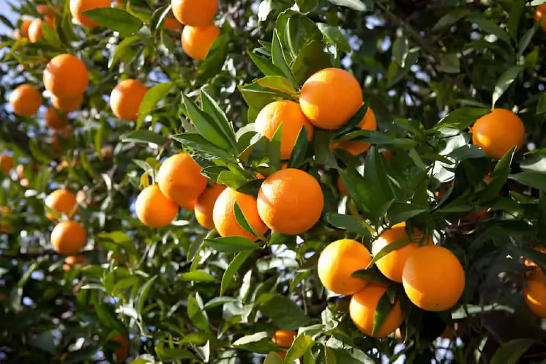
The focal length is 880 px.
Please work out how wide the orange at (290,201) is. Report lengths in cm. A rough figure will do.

7 cm

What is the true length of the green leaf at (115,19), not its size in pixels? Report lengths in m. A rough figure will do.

0.09 m

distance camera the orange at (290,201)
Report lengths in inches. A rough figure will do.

38 in

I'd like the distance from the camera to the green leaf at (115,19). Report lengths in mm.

1291 mm

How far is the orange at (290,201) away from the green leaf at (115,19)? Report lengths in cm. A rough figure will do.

48 cm

